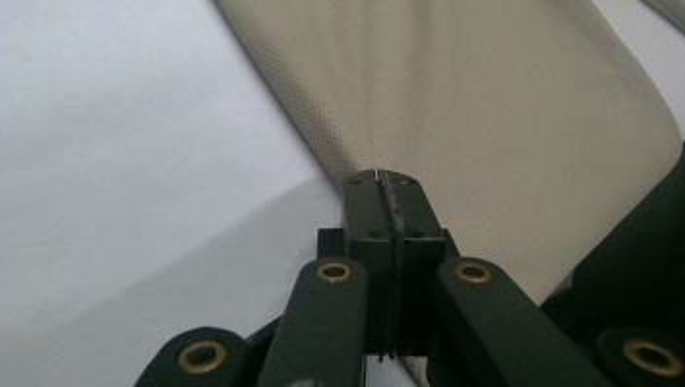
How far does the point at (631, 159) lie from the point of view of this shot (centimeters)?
17.6 cm
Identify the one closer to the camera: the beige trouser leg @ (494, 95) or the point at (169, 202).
the point at (169, 202)
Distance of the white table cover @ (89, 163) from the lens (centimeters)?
10.8 cm
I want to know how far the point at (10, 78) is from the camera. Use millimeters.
108 mm
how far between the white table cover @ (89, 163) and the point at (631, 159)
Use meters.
0.198 m
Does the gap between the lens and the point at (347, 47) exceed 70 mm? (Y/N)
Y
